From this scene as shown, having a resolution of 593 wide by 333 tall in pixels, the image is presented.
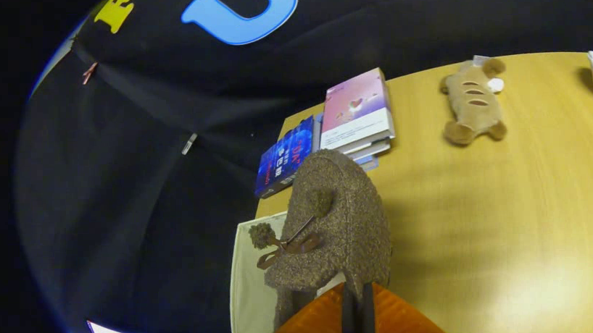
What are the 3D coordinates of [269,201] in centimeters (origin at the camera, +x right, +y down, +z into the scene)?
(-8.4, 11.7, 70.3)

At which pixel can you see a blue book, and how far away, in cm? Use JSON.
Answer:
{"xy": [283, 156], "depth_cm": 66.6}

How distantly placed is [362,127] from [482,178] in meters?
0.251

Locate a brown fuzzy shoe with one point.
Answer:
(334, 224)

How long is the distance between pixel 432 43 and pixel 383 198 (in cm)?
50.1

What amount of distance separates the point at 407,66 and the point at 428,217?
0.517 metres

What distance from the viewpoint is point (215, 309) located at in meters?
0.835

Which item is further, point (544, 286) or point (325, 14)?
point (325, 14)

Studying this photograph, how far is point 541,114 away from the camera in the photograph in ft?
0.847

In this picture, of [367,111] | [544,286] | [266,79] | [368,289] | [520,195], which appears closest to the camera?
[368,289]

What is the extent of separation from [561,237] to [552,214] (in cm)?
4.7

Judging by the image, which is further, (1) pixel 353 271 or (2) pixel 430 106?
(2) pixel 430 106

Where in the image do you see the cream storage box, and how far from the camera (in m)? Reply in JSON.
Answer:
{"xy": [251, 283], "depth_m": 0.391}

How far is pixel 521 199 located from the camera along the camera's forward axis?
23.9 cm

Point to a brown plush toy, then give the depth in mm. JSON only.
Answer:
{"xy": [475, 101], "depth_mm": 330}

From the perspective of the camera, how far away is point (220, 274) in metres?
0.922

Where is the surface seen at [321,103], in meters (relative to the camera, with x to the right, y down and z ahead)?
(0.082, -0.273, 0.865)

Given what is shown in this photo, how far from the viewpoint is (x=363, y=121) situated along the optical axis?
1.497ft

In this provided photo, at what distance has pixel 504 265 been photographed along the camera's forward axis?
212 mm

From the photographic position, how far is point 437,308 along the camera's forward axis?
0.831 ft

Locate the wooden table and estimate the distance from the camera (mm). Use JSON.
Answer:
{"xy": [545, 211], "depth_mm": 198}

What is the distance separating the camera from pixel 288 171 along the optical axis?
610 mm
